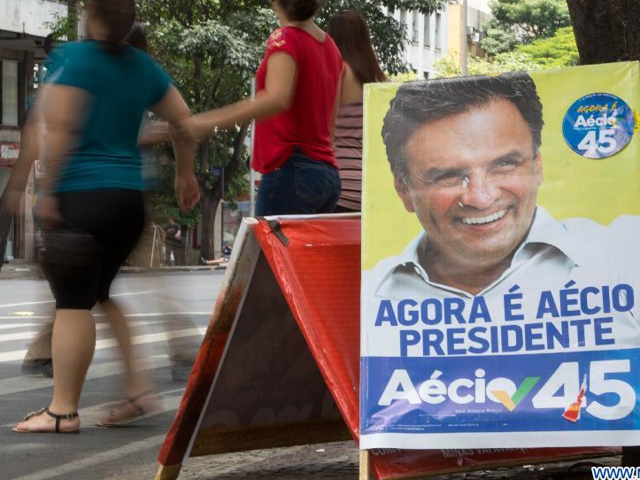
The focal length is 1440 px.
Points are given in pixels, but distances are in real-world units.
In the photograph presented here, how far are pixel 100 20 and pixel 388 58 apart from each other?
114ft

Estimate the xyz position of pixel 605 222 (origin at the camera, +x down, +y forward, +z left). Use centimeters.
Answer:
(-5, 404, -80)

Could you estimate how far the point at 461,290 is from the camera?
4.09 meters

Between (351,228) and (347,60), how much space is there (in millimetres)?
1913

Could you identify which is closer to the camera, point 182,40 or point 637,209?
point 637,209

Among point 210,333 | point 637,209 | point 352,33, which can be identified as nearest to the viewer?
point 637,209

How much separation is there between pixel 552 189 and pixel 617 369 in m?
0.54

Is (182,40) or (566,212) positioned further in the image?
(182,40)

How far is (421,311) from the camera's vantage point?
4.10 meters

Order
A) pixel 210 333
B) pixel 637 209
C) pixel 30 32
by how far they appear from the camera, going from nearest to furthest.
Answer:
pixel 637 209 → pixel 210 333 → pixel 30 32

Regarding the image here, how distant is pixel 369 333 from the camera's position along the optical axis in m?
4.11

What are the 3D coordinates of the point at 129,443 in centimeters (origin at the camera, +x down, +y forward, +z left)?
(84, 598, 79)

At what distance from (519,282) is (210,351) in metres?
1.22

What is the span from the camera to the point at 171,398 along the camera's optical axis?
7.43 m

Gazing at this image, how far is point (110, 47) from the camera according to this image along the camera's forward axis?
603 cm

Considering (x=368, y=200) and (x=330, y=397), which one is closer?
(x=368, y=200)

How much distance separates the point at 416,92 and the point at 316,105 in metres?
1.30

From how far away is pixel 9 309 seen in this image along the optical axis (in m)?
16.1

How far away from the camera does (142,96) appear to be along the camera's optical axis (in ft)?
20.0

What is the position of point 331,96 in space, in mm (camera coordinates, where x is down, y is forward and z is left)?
(-554, 5551, -44)

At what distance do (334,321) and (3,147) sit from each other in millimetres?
34926

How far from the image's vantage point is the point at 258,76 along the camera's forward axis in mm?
5202

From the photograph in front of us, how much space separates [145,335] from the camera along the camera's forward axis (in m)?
11.4
